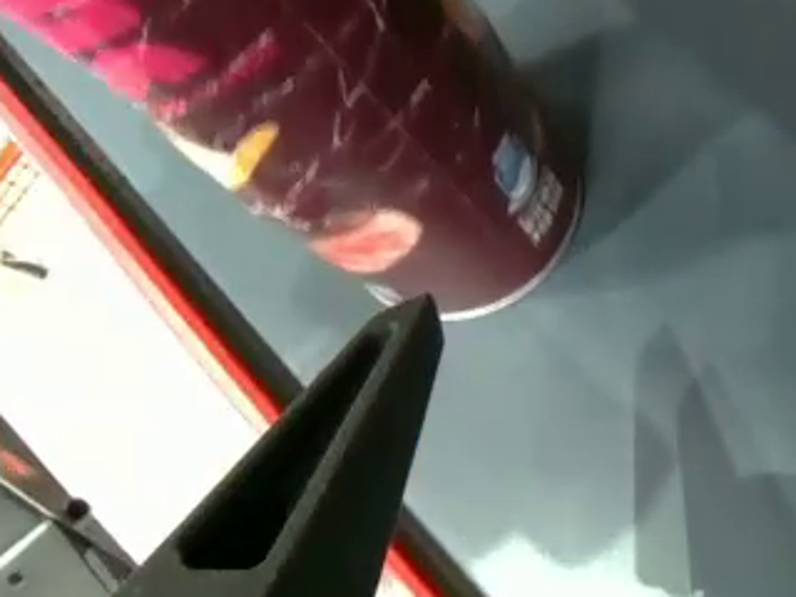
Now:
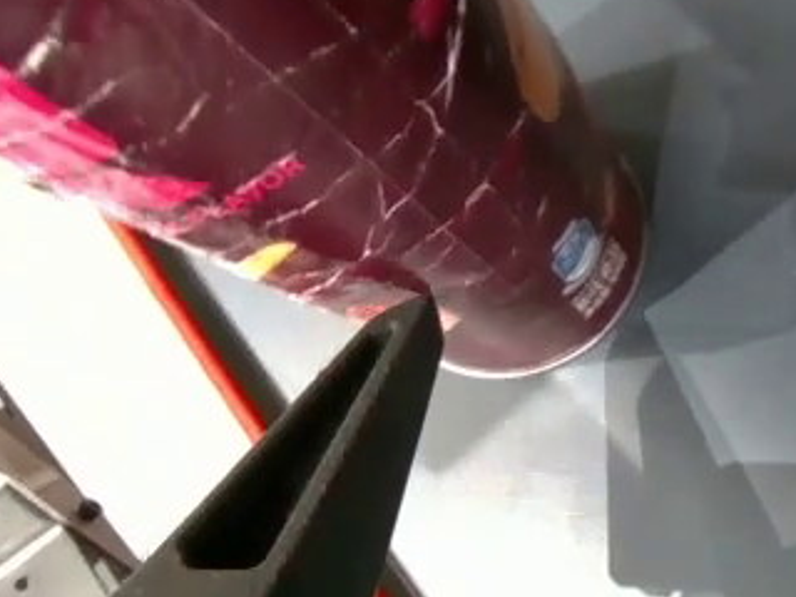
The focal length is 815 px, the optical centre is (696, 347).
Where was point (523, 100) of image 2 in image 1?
[445, 14]
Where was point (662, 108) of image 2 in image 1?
[590, 76]
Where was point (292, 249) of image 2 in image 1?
[275, 135]
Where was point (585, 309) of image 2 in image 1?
[532, 233]
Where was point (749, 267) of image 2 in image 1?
[680, 205]
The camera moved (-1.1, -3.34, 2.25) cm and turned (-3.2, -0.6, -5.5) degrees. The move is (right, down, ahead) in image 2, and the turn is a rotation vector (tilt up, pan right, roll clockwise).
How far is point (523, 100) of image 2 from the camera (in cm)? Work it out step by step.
In image 1: (445, 14)
Lens distortion: small
With the camera's turn undone = (445, 14) rotated by (3.2, 0.6, 5.5) degrees = (484, -62)
Parallax in y = -62 - 100 = -162 px
Pixels from centre = -62 - 347 = -409 px
Depth = (focal length * move down - pixels from centre * move ahead) / parallax = (815 * (-3.34) - (-409) * 2.25) / (-162) = (-2722.1 - (-920.25)) / (-162) = -1801.85 / (-162) = 11.1 cm
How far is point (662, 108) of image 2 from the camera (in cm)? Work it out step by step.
In image 1: (590, 76)
Lens distortion: small
With the camera's turn undone = (590, 76) rotated by (3.2, 0.6, 5.5) degrees = (626, 16)
Parallax in y = 16 - 108 = -92 px
Pixels from centre = 16 - 347 = -331 px
Depth = (focal length * move down - pixels from centre * move ahead) / parallax = (815 * (-3.34) - (-331) * 2.25) / (-92) = (-2722.1 - (-744.75)) / (-92) = -1977.35 / (-92) = 21.5 cm
